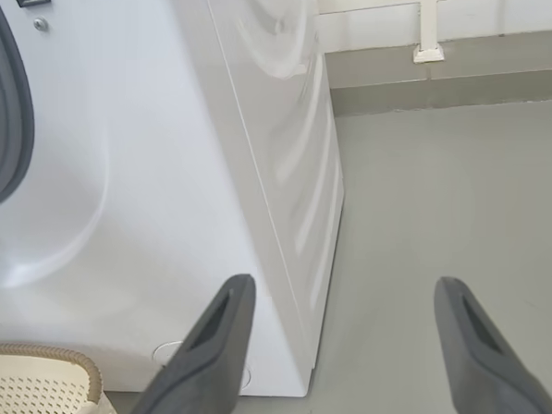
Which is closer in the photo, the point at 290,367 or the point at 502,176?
the point at 290,367

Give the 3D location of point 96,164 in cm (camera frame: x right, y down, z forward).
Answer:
(-13.1, -3.1, 35.7)

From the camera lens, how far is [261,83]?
384 mm

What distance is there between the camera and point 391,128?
943mm

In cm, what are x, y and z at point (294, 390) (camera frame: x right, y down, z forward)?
(2.2, 19.9, 49.1)

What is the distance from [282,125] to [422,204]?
0.385 meters

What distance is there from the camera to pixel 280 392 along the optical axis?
499 mm

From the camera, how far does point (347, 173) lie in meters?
0.851

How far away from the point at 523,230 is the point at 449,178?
0.168 m

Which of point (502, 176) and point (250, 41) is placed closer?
point (250, 41)

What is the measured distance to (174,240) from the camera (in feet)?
1.231

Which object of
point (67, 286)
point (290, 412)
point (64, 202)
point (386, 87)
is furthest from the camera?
point (386, 87)

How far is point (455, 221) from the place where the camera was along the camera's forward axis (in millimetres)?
684

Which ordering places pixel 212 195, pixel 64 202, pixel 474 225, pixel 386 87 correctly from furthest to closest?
pixel 386 87
pixel 474 225
pixel 64 202
pixel 212 195

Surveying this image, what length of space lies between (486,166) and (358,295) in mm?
356

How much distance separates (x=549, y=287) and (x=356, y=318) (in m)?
0.254

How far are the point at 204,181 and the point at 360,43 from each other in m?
0.865

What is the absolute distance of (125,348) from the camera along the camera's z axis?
1.629 ft

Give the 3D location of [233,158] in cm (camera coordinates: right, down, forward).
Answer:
(-2.8, -3.4, 33.0)

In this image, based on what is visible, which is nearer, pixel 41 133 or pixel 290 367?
pixel 41 133

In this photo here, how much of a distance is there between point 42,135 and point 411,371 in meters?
0.438

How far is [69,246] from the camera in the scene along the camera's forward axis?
419 mm

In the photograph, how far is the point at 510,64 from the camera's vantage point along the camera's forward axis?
92.4 centimetres
